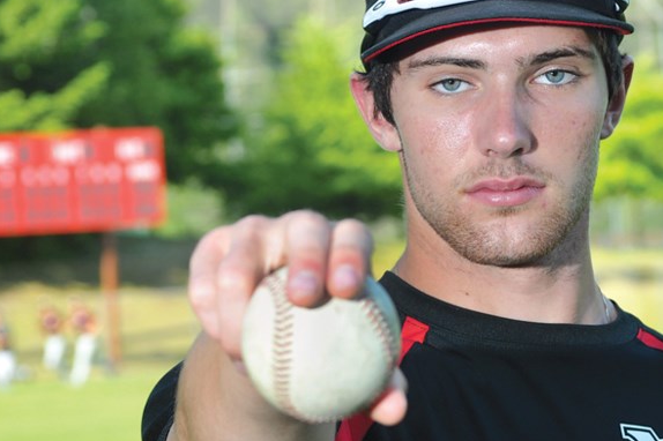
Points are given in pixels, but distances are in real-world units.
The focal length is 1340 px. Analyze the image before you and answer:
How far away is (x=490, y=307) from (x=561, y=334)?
17cm

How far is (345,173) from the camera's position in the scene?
49.3 metres

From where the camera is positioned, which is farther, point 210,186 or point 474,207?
point 210,186

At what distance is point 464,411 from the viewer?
2805 millimetres

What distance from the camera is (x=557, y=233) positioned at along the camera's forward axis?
9.93 ft

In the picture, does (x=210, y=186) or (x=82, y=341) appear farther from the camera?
(x=210, y=186)

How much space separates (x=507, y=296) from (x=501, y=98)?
0.47 meters

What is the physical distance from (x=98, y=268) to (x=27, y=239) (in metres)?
2.55

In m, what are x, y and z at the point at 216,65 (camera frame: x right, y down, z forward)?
(-4.48, -6.06, 52.49)

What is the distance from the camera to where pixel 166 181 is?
5131 cm

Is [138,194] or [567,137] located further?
[138,194]

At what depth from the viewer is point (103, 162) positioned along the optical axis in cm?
3031

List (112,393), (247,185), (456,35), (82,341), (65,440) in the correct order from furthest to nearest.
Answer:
1. (247,185)
2. (82,341)
3. (112,393)
4. (65,440)
5. (456,35)

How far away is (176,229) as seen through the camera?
60680 millimetres

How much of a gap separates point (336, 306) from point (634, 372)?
1.41 meters

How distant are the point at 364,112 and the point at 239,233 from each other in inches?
60.7

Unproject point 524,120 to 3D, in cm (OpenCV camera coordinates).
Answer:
(42, -22, 292)

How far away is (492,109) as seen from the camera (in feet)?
9.59

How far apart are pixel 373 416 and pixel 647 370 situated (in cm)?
133

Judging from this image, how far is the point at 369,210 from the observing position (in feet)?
165

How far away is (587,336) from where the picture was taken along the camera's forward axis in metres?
3.09

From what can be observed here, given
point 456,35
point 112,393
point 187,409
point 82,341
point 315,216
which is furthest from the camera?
point 82,341

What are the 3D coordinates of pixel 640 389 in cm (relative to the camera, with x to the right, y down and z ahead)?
(70, 38, 302)
